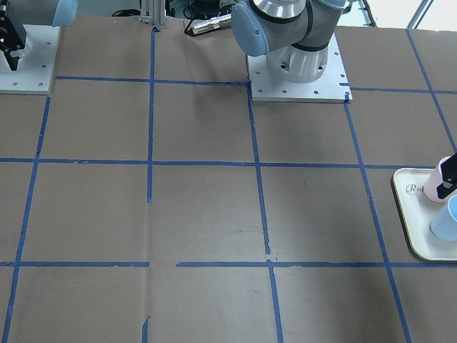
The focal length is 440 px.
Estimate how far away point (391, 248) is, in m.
0.899
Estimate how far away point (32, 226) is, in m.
0.881
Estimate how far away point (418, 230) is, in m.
0.913
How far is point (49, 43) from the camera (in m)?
1.120
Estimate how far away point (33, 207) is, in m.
0.904
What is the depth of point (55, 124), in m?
1.010
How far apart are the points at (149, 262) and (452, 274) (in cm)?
60.4
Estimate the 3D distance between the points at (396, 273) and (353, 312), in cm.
12.9
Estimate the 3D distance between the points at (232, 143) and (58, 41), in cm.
53.8
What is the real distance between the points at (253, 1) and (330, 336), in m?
0.661
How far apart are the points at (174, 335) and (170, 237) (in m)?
0.191
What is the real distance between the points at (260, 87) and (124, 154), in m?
0.383
